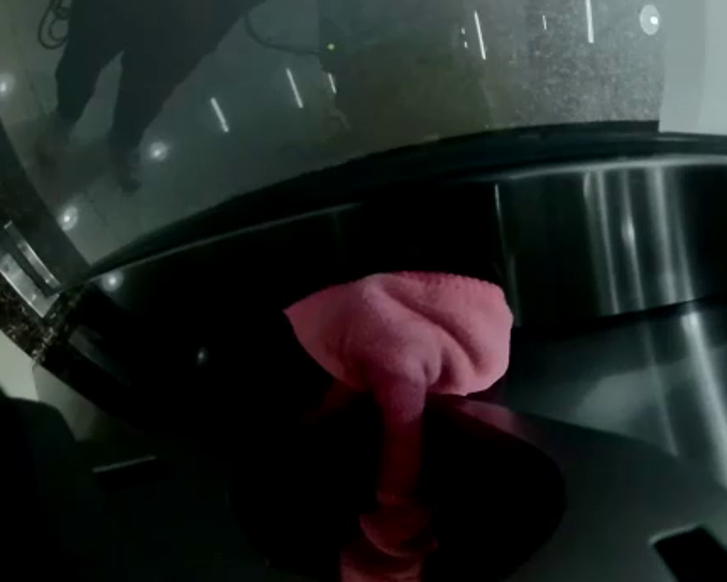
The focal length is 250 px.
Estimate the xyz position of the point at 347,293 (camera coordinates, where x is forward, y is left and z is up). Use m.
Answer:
(0.108, 0.007, -0.001)

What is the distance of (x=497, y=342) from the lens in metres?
0.098

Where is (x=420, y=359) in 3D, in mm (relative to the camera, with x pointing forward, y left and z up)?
(98, -22, -27)

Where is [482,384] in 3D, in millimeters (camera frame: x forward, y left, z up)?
(101, -50, -42)

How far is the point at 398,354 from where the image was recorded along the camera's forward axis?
0.097 meters

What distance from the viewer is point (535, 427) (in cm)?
6.3

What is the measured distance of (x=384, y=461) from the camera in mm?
92

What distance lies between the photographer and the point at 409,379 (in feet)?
0.310

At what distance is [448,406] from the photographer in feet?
0.295

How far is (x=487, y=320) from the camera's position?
98mm

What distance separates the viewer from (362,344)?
0.334 ft

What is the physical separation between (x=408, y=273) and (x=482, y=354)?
0.153ft

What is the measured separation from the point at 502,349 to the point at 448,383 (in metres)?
0.027

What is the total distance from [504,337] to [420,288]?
43 millimetres

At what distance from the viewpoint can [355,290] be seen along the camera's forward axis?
107mm
